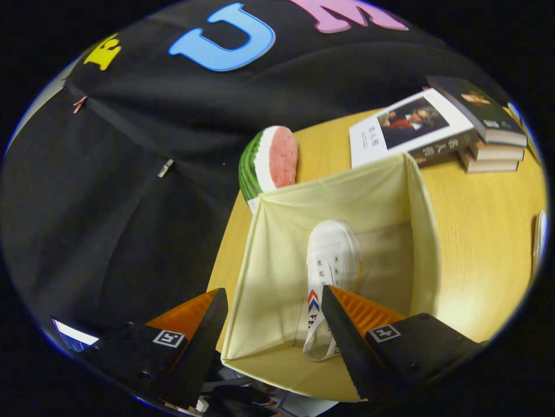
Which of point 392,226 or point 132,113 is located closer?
point 392,226

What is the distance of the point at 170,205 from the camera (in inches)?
33.08

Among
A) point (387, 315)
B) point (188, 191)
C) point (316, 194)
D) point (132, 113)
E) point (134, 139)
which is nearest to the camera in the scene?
point (387, 315)

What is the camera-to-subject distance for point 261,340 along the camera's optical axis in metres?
0.202

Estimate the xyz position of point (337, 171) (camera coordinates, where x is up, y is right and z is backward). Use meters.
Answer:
(0.104, 0.145, -0.433)

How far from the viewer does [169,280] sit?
2.487ft

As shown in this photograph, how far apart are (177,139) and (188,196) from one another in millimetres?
344

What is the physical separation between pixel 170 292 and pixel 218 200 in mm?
636

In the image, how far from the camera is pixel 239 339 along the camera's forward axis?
0.178 metres

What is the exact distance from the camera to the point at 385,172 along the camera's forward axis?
0.175m

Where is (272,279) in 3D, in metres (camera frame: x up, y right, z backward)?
(-0.114, -0.008, -0.251)

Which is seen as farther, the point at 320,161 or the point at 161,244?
the point at 161,244

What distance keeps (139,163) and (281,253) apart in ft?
2.896

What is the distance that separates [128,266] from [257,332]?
0.791 metres

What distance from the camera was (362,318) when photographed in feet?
0.273

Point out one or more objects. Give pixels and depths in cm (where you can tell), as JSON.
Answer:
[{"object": "open box", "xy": [423, 232], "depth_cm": 14.4}, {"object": "bench", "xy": [483, 242]}]

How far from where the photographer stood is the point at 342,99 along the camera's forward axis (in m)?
0.533

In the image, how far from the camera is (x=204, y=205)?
0.971 m
